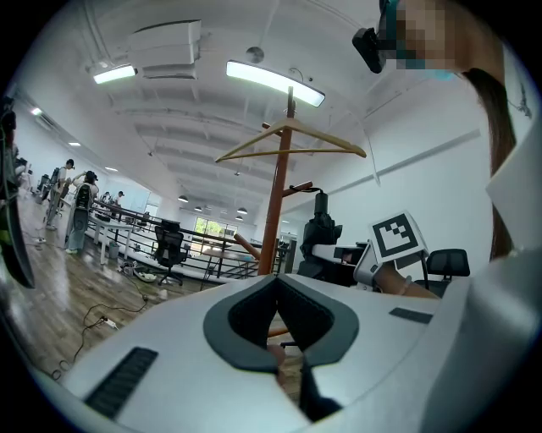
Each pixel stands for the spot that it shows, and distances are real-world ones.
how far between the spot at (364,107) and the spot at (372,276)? Around 2.57 m.
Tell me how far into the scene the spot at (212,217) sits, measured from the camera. Around 5.05 m.
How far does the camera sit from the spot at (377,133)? Around 1.27 m.
